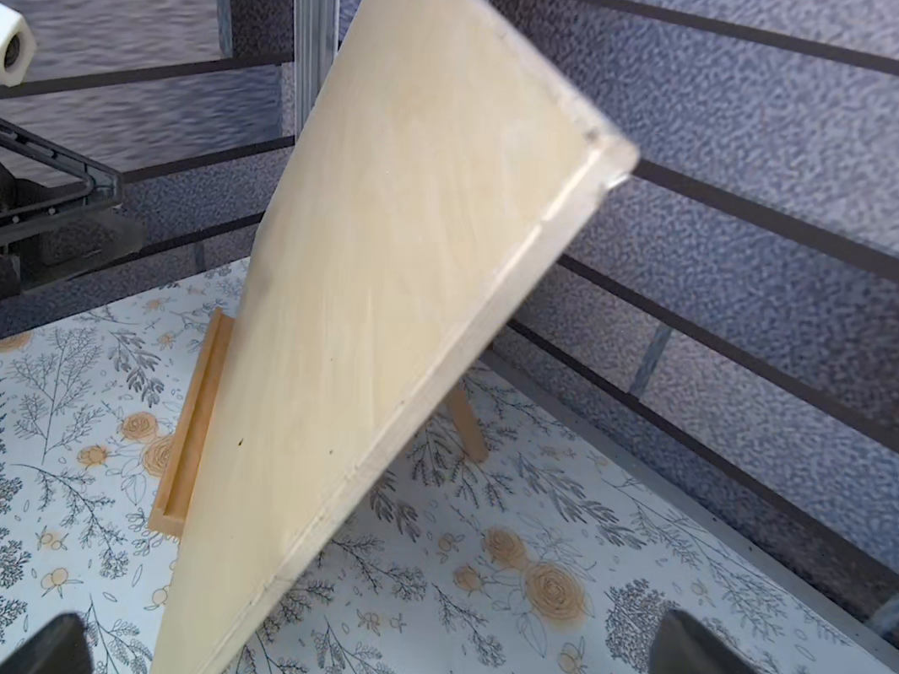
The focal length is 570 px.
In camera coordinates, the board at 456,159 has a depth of 0.14 m.
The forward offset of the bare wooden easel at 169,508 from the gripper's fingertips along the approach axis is 0.23 m.
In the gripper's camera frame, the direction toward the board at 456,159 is up.
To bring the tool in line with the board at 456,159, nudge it right.
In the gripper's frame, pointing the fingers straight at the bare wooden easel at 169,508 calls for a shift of 0.14 m to the left and 0.19 m down.
